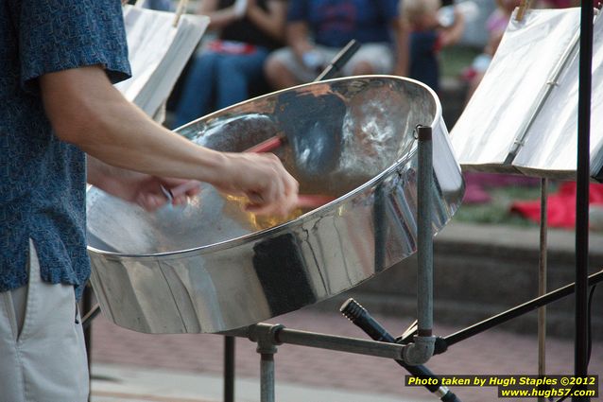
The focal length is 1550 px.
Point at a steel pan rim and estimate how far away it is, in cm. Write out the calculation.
Location: (302, 217)
Opposite edges: (104, 256), (436, 97)
Size in the image = sqrt((436 - 104)**2 + (256 - 97)**2) = 368 px
Physical size ~ 52.7 cm
Depth = focal length * physical size / size in the image = 1550 * 52.7 / 368 = 222.0 cm
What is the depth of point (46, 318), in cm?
204.0
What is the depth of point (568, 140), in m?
2.57
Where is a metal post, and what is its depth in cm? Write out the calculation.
Location: (423, 253)
Opposite edges: (422, 362), (425, 126)
Size in the image = sqrt((425 - 422)**2 + (362 - 126)**2) = 236 px
Physical size ~ 34.7 cm
Depth = focal length * physical size / size in the image = 1550 * 34.7 / 236 = 227.9 cm
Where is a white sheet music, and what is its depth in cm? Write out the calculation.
Location: (157, 53)
Opposite edges: (139, 106), (171, 12)
Size in the image = sqrt((171 - 139)**2 + (106 - 12)**2) = 99 px
Physical size ~ 19.4 cm
Depth = focal length * physical size / size in the image = 1550 * 19.4 / 99 = 303.7 cm
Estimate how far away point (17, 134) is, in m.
2.01
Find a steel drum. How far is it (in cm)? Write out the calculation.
Location: (291, 252)
Opposite edges: (101, 303), (444, 127)
Size in the image = sqrt((444 - 101)**2 + (303 - 127)**2) = 386 px
Physical size ~ 58.5 cm
Depth = focal length * physical size / size in the image = 1550 * 58.5 / 386 = 234.9 cm
